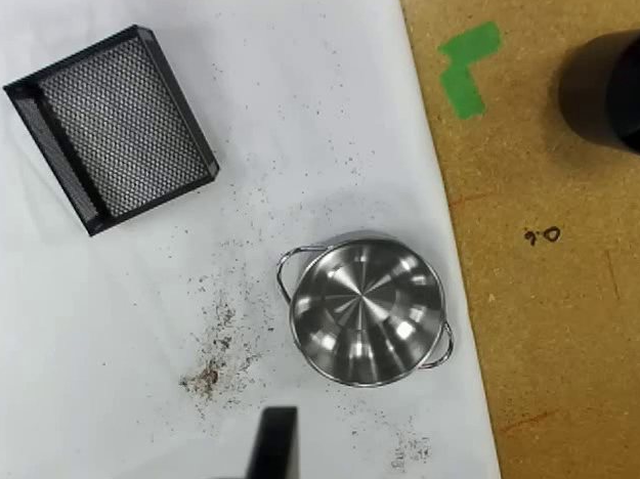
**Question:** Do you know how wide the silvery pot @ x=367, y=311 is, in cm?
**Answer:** Just about 12.8 cm.

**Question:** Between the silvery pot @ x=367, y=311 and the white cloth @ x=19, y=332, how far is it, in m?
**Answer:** Best guess: 0.285 m.

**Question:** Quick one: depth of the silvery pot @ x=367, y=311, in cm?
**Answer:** 61.1 cm.

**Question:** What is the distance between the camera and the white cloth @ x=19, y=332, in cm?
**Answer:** Approximately 61.6 cm.

